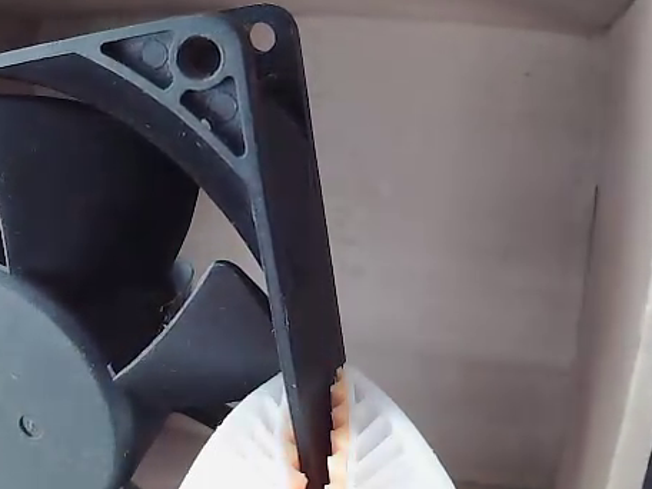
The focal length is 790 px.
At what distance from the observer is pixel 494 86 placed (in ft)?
0.612

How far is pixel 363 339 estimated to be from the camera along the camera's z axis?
205mm

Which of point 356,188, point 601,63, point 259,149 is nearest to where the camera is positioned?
point 259,149

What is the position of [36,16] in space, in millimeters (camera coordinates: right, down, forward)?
(-89, -71, 220)

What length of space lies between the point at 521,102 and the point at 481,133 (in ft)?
0.043

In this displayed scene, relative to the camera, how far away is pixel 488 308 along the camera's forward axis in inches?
7.65

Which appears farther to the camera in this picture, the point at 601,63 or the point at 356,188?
the point at 356,188

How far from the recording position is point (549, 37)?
18.2 centimetres

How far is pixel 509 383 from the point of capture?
0.638ft

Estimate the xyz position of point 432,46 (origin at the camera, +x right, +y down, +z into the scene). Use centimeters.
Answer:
(2.7, -4.9, 19.0)

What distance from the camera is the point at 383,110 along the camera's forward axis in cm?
19.6

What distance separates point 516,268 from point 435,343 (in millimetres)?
29

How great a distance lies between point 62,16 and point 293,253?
0.143 meters

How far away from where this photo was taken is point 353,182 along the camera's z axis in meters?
0.200

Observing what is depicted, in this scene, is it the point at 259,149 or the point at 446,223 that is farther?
the point at 446,223

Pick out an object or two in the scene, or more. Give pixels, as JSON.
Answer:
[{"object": "open cardboard box", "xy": [645, 245]}, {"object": "black square cooling fan", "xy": [57, 329]}]

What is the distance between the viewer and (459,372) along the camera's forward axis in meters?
0.198

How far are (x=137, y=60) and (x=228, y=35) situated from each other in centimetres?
1.5
